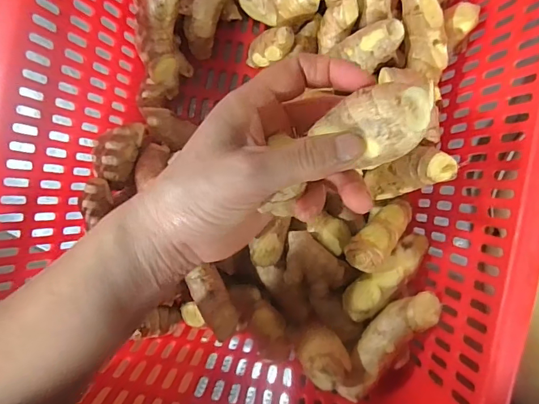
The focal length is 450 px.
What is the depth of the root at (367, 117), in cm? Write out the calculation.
Edge pixels: (315, 137), (425, 83)
True span ≈ 5.7 cm
Span in pixels = sqrt((425 - 315)^2 + (137 - 83)^2) = 123 px
Distance = focal length * true span / span in pixels = 450 * 5.7 / 123 = 20.9 cm
